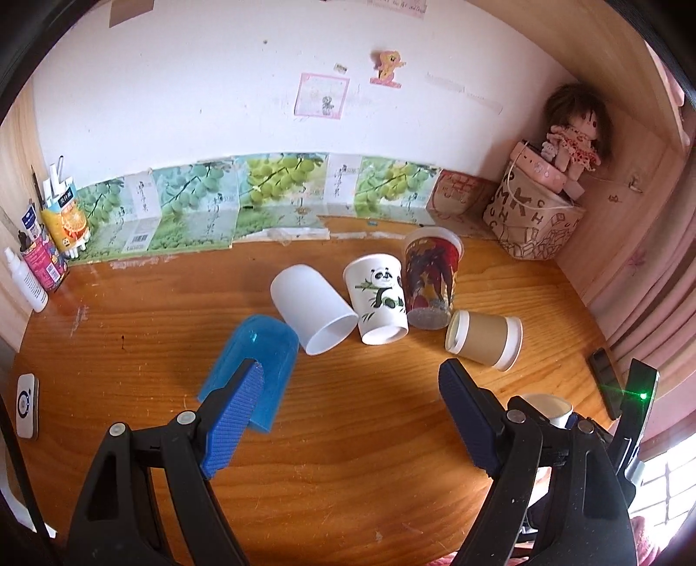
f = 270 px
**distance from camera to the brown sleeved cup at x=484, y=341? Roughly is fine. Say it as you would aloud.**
two hundred seventy-nine millimetres

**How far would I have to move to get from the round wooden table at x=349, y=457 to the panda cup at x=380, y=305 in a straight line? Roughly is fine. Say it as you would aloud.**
one hundred sixty millimetres

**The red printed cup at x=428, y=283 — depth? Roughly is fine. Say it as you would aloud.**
three hundred eight millimetres

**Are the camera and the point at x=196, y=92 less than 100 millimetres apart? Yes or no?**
no

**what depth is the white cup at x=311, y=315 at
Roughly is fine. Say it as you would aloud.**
two hundred sixty-two millimetres

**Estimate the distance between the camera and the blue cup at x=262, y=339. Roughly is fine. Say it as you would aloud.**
two hundred thirty-four millimetres

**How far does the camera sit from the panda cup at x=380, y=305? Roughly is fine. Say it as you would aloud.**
two hundred eighty-one millimetres

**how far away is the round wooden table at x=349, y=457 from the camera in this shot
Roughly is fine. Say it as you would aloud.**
two hundred twenty-five millimetres

